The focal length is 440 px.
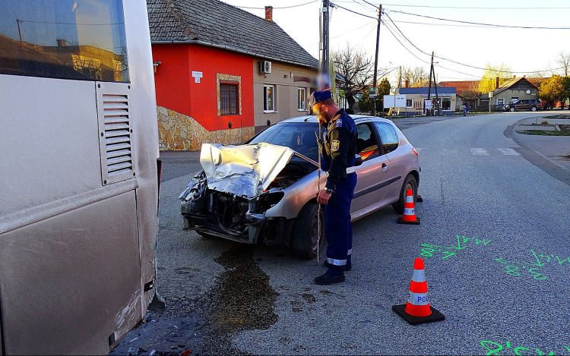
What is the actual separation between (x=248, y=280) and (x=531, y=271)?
3042 millimetres

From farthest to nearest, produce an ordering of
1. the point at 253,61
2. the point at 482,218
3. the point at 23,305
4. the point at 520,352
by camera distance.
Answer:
the point at 253,61, the point at 482,218, the point at 520,352, the point at 23,305

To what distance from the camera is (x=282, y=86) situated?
2256 cm

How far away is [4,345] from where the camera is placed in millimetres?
1789

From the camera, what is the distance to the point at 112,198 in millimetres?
2525

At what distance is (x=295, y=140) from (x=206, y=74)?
11256mm

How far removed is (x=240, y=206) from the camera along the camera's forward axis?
5.15m

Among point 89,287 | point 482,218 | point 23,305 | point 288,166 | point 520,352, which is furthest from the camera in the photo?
point 482,218

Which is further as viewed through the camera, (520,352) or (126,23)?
(520,352)

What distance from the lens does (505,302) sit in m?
4.01

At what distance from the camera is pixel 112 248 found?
8.21 feet

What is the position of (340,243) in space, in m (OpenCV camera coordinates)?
(0.57, 0.67, 4.48)

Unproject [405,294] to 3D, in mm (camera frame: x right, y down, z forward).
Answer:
(1153, 1113, 4215)

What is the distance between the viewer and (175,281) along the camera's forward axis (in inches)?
179

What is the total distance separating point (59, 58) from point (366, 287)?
338 centimetres

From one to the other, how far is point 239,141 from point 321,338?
16100mm

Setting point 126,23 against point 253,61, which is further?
point 253,61

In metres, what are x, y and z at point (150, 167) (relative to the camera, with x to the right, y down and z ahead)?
(-0.89, -0.07, 2.93)

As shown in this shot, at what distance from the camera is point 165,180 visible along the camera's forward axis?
410 inches

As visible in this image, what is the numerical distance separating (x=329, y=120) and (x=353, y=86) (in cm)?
4100

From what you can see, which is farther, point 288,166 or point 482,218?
point 482,218

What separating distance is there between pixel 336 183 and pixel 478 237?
2780 millimetres

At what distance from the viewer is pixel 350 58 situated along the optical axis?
1697 inches
